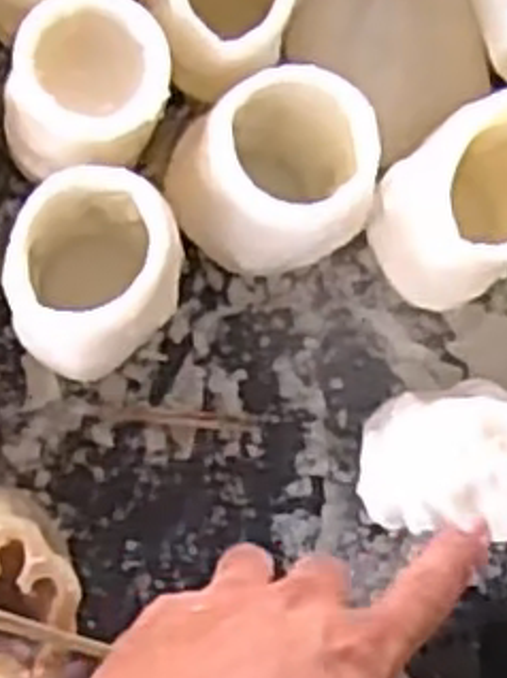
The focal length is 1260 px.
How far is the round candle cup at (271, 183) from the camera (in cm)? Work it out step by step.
Edge pixels: (166, 170), (378, 170)
Actual size ≈ 9.1 cm
Apparent size = 378 − 166 = 212 px
Distance = focal length × actual size / apparent size = 1260 × 9.1 / 212 = 54.1 cm
